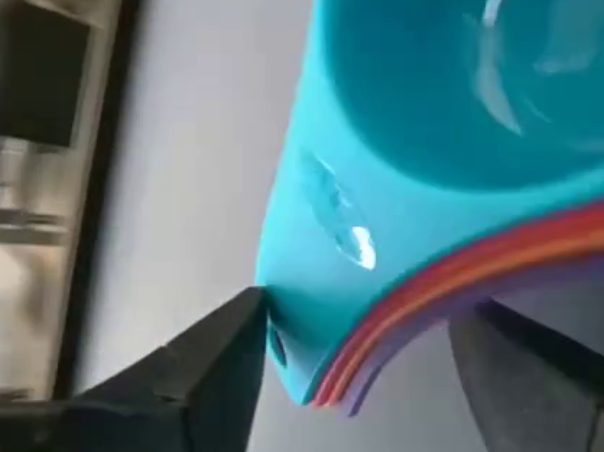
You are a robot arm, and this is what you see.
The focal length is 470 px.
Query: Lateral avoidance of the teal handle at pixel (283,340): which direction should the gripper move?
Result: right
Query: Would the stacked handles at pixel (327,373) be too far for the gripper if its fingertips can move just 3 cm?
Result: no
